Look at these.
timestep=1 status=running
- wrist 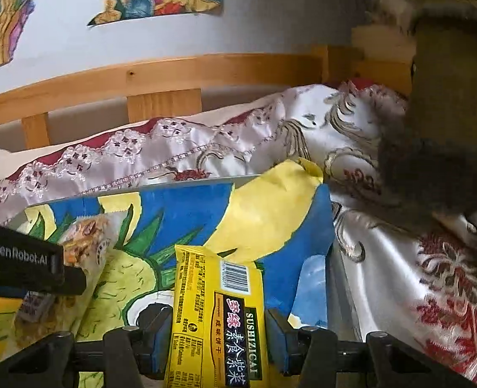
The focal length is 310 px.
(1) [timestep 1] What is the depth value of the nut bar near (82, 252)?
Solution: 202 mm
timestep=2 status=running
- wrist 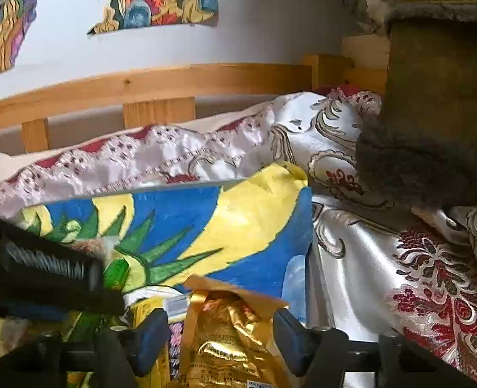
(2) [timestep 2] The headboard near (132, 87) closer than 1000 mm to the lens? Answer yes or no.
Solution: yes
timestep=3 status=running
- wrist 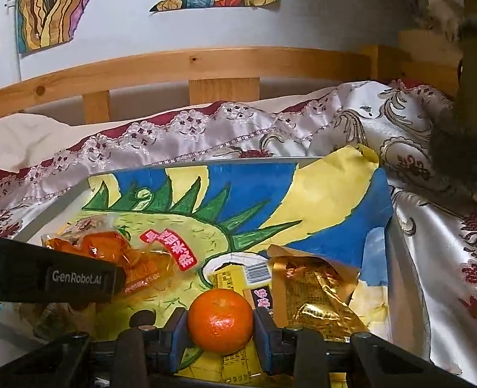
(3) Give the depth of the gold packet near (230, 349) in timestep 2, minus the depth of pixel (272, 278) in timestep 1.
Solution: -65 mm
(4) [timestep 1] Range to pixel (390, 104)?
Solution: 308 mm
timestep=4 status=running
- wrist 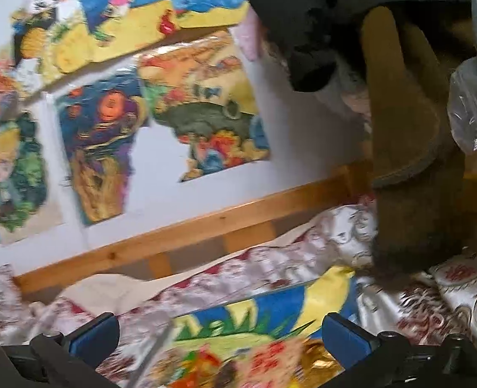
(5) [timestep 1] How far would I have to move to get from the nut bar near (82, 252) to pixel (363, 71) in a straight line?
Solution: 482 mm
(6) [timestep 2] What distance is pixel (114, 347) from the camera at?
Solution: 73 mm
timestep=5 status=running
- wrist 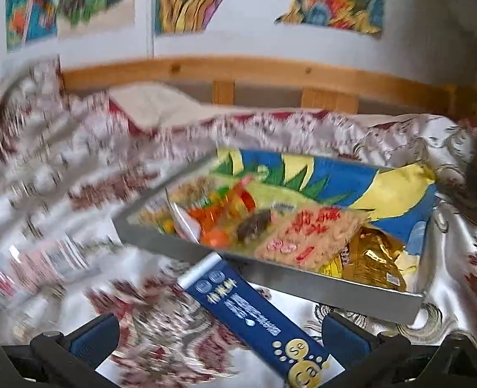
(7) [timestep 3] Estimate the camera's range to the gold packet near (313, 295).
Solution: 170 mm
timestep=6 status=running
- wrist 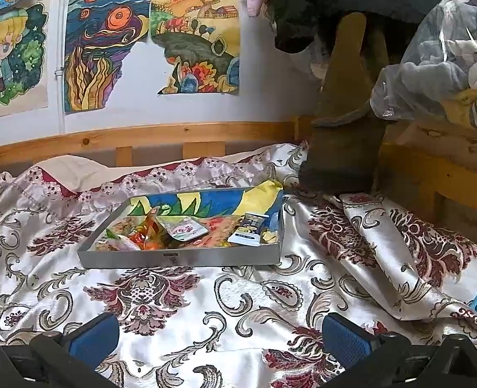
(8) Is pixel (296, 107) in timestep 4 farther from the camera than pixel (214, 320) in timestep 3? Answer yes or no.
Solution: yes
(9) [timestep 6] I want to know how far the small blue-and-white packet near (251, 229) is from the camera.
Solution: 486 mm
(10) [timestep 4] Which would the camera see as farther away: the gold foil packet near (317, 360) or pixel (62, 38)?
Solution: pixel (62, 38)
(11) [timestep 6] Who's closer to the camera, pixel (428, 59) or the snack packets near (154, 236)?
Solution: pixel (428, 59)
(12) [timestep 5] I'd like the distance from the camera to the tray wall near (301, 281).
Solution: 257 mm
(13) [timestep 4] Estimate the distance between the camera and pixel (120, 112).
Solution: 766 mm
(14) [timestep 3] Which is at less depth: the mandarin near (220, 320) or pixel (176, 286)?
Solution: the mandarin near (220, 320)
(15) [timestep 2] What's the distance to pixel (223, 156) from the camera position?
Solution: 405 mm
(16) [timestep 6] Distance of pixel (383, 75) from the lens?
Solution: 389 mm
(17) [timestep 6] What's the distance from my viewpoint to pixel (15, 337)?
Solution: 276 mm
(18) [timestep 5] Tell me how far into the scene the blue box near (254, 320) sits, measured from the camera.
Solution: 231 mm
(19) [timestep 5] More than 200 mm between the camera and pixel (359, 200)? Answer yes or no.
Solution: yes
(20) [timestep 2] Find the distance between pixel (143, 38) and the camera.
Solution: 509 mm
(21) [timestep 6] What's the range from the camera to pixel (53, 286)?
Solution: 436 mm
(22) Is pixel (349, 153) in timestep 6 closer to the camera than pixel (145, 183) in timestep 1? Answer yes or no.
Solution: no
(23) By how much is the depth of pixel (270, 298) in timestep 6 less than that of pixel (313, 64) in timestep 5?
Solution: 206 mm
